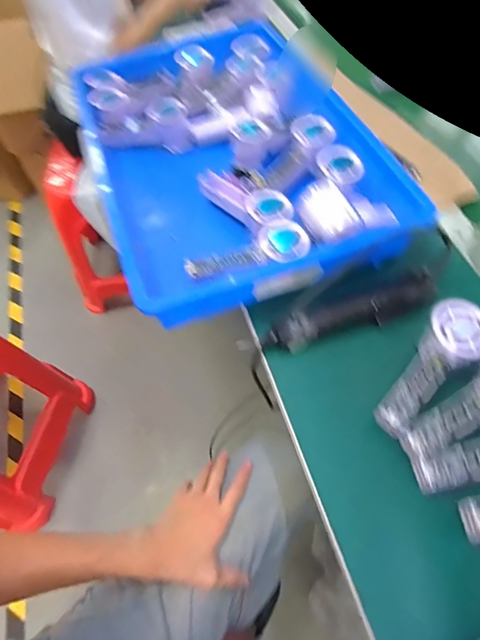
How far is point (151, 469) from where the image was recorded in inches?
44.73

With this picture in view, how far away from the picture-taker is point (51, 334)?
1.738 meters

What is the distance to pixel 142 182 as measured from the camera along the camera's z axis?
60.2cm

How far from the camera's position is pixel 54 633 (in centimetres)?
44.2

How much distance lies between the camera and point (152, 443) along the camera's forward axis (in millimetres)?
1175

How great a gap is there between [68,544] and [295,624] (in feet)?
2.580

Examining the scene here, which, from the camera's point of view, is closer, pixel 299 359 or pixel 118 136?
pixel 299 359

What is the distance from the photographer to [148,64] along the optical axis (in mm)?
725

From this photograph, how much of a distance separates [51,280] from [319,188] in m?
1.538

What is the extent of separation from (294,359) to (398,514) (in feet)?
0.623

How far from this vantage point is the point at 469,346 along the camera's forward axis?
1.226ft

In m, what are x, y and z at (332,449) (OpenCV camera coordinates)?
(0.104, 0.146, 0.430)

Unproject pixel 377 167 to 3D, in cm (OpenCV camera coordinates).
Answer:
(19.2, -21.2, 53.3)

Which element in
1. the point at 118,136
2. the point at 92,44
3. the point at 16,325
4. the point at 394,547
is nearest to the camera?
the point at 394,547

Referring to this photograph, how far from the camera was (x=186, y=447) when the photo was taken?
114.8 cm

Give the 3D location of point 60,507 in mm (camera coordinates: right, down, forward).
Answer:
(-515, 536, 1094)

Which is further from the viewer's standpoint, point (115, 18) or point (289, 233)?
point (115, 18)

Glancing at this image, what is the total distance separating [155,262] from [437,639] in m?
0.465

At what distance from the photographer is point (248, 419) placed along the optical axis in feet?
3.545

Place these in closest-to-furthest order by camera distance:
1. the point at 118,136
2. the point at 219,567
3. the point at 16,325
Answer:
the point at 219,567 < the point at 118,136 < the point at 16,325

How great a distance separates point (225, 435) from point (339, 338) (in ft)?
2.279

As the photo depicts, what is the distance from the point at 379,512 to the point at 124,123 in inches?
25.74

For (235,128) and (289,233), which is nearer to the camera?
(289,233)
